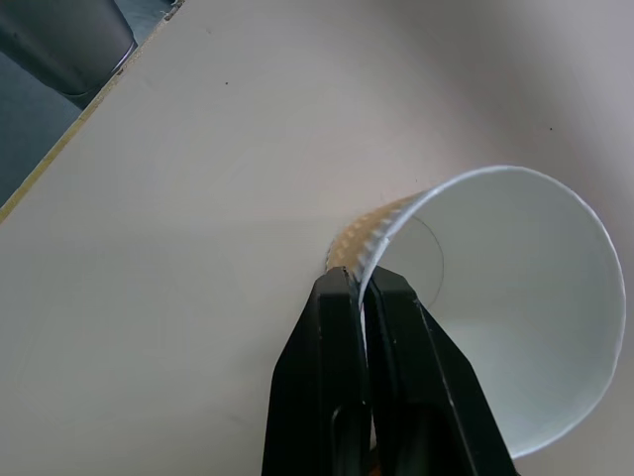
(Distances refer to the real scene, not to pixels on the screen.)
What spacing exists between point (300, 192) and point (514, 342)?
0.323 feet

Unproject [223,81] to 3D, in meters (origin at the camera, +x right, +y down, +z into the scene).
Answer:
(-0.037, -0.064, 0.159)

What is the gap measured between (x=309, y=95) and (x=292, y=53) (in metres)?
0.019

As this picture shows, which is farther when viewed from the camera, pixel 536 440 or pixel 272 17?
pixel 272 17

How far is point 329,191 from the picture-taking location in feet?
0.566

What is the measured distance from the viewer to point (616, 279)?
95 millimetres

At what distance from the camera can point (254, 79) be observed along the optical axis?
16.3 centimetres

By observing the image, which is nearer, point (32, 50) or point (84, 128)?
point (84, 128)

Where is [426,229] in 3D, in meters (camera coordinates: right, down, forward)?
(0.046, -0.004, 0.159)

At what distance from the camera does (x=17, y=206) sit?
136 millimetres

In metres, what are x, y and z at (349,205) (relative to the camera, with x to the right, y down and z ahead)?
(0.016, -0.015, 0.175)

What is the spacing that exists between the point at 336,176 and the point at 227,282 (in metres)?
0.066

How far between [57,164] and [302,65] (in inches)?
4.11

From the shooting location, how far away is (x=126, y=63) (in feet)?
0.485

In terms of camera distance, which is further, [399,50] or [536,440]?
[399,50]

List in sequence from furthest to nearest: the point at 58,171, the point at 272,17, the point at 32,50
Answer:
the point at 32,50
the point at 272,17
the point at 58,171

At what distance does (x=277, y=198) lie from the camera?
0.545 feet

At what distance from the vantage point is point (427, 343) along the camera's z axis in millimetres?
66

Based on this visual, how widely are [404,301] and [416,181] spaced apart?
12.3cm

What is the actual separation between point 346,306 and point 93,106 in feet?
0.425

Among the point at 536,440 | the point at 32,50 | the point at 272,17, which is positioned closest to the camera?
the point at 536,440

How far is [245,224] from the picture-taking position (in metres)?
0.162

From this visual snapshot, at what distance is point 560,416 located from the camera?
0.094m
